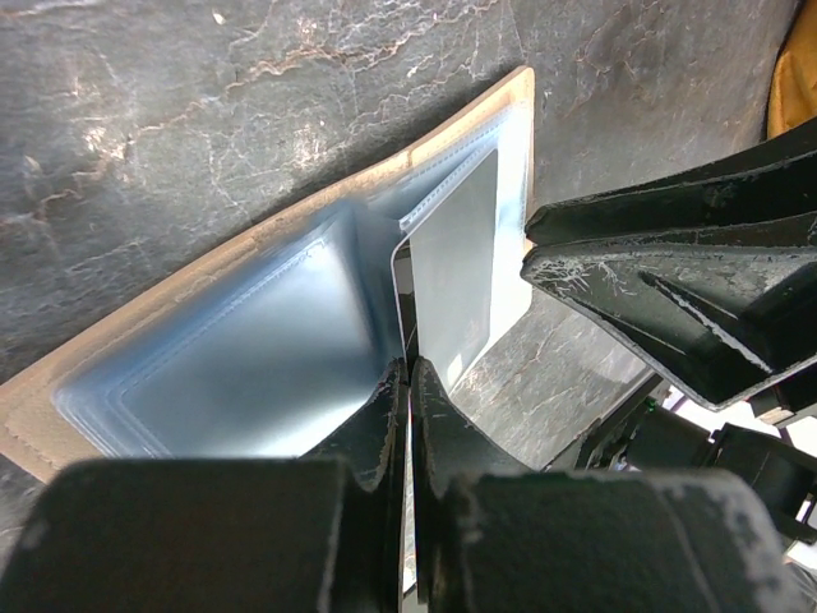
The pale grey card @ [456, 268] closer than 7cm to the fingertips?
yep
